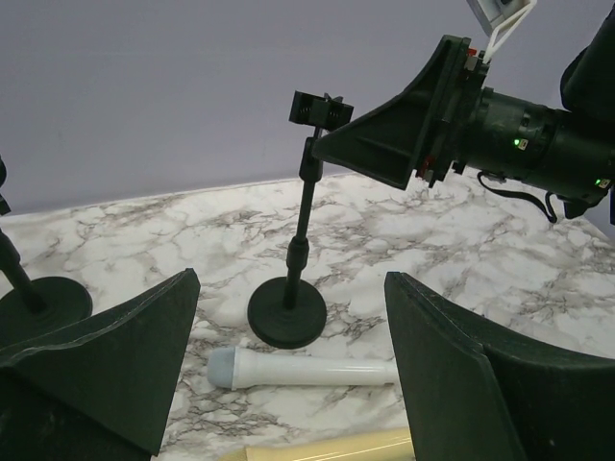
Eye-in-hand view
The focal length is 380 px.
What lateral offset do the fingertips have to make up to be aligned with the microphone at 233,367? Answer in m. Answer: Left 0.078 metres.
Depth to the microphone at 233,367, please. Answer in m. Answer: 0.418 metres.
